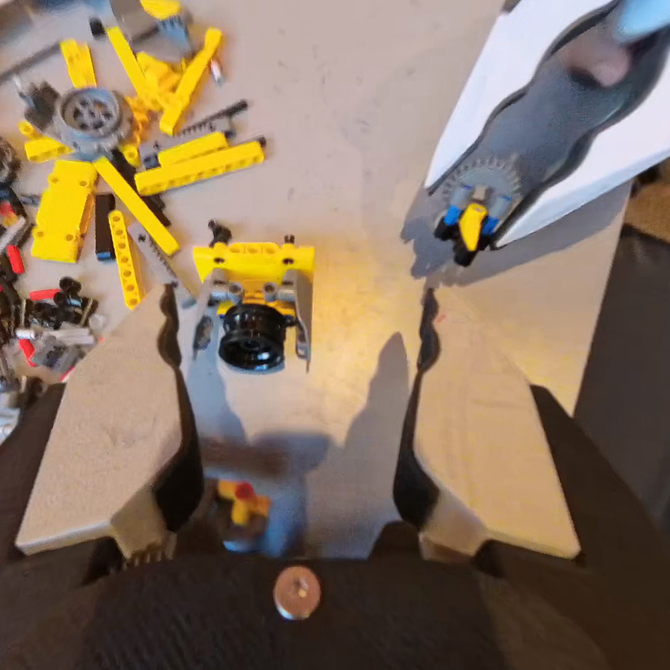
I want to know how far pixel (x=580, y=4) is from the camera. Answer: 13.7 cm.
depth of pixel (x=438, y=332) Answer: 10.6 cm.
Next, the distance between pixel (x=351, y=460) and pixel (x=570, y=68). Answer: 25.4 cm.
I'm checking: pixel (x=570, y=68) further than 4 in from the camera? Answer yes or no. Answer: Yes.
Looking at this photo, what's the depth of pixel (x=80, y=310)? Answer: 19.4 cm.
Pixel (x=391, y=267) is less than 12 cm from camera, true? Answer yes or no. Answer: No.
